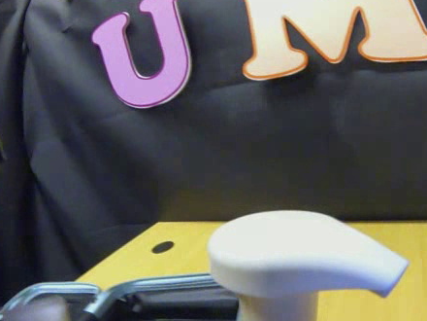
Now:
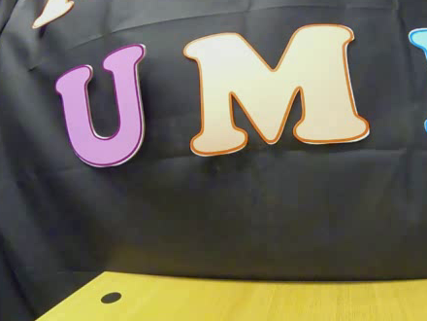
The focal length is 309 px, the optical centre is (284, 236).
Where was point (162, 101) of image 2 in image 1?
[207, 34]
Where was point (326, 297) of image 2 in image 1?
[408, 238]
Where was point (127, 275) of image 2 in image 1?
[183, 224]
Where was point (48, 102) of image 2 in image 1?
[86, 56]
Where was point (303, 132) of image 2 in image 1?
[369, 50]
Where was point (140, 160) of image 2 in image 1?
[189, 94]
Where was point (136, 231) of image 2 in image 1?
[189, 173]
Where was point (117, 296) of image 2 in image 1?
[170, 244]
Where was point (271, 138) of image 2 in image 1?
[334, 57]
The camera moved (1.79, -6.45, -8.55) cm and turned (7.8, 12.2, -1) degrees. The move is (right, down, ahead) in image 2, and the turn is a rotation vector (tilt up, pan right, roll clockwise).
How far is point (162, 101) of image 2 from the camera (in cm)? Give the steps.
Match in image 1: (207, 34)
Lens distortion: too large to triangulate
Depth ≈ 59.7 cm
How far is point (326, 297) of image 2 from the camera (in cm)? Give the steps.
Match in image 1: (408, 238)
Lens distortion: too large to triangulate
Depth ≈ 64.4 cm
